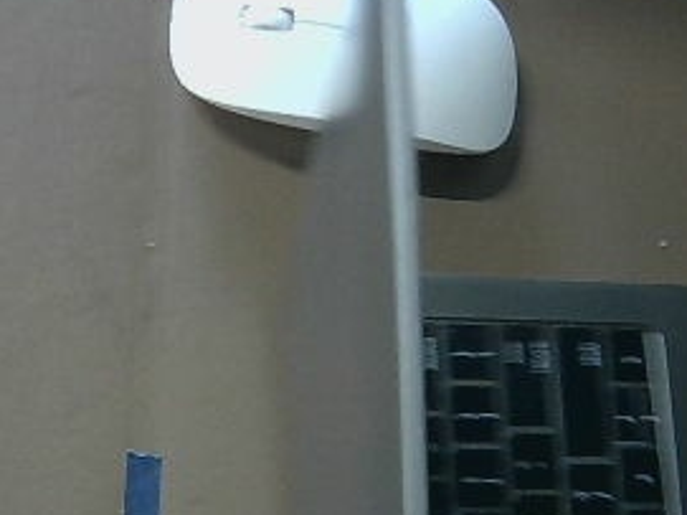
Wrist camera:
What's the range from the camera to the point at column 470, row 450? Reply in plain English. Somewhere near 334 mm.
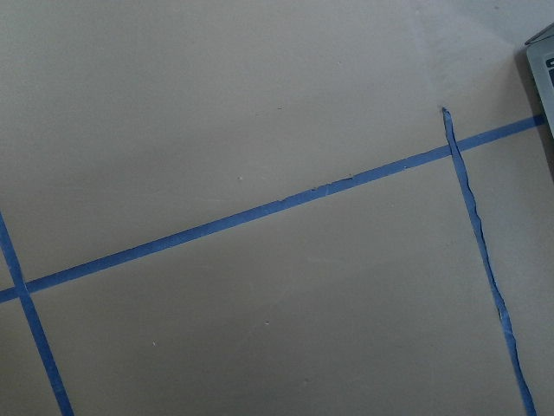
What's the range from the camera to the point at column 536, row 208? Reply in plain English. Somewhere near 378 mm.
